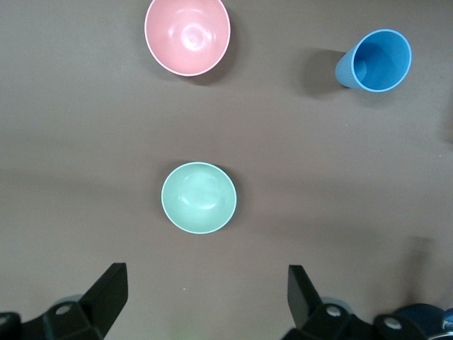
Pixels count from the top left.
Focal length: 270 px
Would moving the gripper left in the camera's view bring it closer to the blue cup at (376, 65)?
No
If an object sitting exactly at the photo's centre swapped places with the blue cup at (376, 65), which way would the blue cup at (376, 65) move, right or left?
Left
